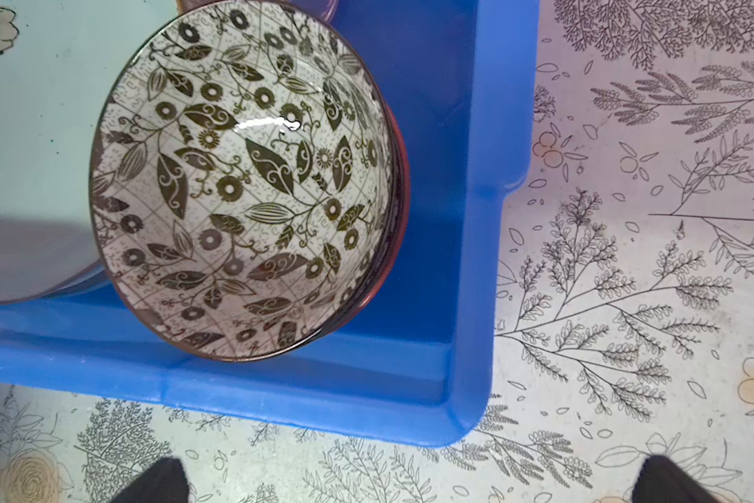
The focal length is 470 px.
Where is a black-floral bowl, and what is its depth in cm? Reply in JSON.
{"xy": [251, 170], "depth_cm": 21.2}
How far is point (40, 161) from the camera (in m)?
0.248
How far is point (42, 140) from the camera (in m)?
0.250
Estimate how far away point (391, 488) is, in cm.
23.8
